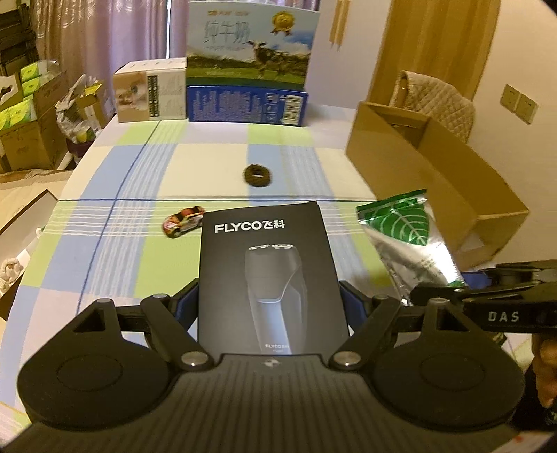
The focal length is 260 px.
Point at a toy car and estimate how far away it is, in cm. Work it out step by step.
Position in the image: (188, 219)
Edges: (179, 211), (189, 230)
Span in pixels = √((189 − 179)² + (230 − 211)²) = 21 px
Actual span ≈ 2.9 cm
Distance = focal length × actual span / span in pixels = 260 × 2.9 / 21 = 35.9 cm
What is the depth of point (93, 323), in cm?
7.2
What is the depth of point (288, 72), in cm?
51.1
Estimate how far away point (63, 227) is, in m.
0.31
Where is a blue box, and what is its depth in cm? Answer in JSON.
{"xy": [236, 104], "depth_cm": 55.1}
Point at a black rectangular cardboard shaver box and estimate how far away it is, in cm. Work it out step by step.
Position in the image: (269, 293)
Edges: (199, 281), (337, 281)
Span in pixels = 337 − 199 = 138 px
Actual span ≈ 7.4 cm
Distance = focal length × actual span / span in pixels = 260 × 7.4 / 138 = 13.9 cm
